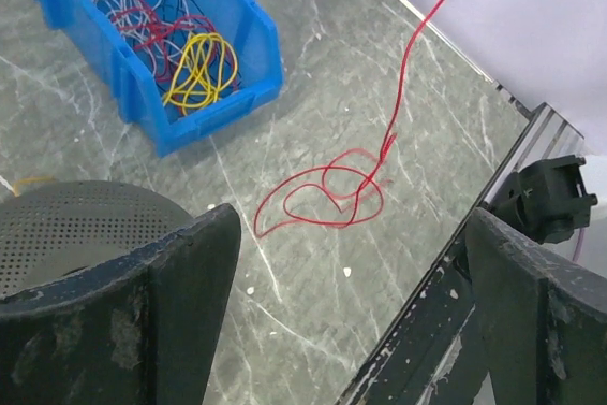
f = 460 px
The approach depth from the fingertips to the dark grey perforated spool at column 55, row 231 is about 3.8 inches.
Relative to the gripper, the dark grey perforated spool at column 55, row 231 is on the left.
